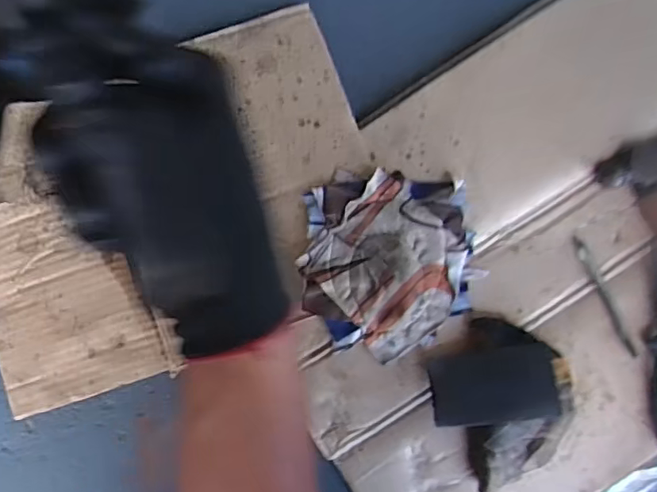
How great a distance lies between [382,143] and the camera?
60.5 centimetres

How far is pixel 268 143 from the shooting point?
0.595 m

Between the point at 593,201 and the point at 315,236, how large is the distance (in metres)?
0.285

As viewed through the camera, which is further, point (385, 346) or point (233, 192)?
point (385, 346)

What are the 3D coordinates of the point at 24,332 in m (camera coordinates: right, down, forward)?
(-0.319, 0.090, 0.561)

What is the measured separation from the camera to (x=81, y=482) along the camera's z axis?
54.9cm

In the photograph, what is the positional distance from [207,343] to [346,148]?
1.317ft

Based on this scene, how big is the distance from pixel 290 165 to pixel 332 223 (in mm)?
76

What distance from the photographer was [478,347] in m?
0.598

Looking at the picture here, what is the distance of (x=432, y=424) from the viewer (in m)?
0.568

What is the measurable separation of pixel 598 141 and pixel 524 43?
4.97 inches

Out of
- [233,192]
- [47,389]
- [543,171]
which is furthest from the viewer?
[543,171]

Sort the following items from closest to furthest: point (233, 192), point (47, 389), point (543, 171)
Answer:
point (233, 192) < point (47, 389) < point (543, 171)

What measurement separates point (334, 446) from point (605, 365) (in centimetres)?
28.6

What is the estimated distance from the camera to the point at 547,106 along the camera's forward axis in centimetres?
63.2

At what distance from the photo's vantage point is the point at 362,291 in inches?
22.63

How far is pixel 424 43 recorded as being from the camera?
0.648 metres

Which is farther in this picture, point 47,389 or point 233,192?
point 47,389

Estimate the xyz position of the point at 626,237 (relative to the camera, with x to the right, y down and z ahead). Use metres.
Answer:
(0.298, -0.006, 0.605)

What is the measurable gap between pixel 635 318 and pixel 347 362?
29.5 centimetres

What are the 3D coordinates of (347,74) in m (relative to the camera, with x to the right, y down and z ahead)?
(0.019, -0.184, 0.640)

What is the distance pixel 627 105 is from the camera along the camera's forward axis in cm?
62.2

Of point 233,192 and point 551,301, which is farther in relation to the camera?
point 551,301
